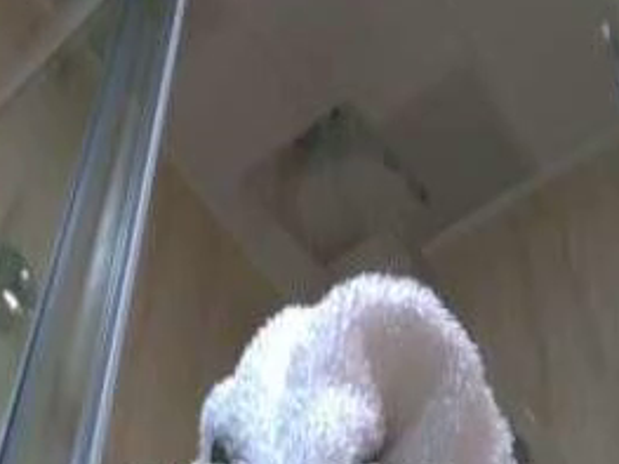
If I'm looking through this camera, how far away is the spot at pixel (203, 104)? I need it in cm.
It's roughly 140.4cm from the lens.

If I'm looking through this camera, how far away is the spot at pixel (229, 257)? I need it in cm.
It's roughly 154.4cm from the lens.

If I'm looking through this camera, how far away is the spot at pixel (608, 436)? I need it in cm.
It's roughly 116.1cm from the lens.

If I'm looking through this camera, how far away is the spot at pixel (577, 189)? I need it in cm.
It's roughly 144.4cm from the lens.

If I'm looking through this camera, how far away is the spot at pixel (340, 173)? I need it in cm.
It's roughly 146.6cm from the lens.

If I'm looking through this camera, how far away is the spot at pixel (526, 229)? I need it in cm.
It's roughly 147.4cm from the lens.

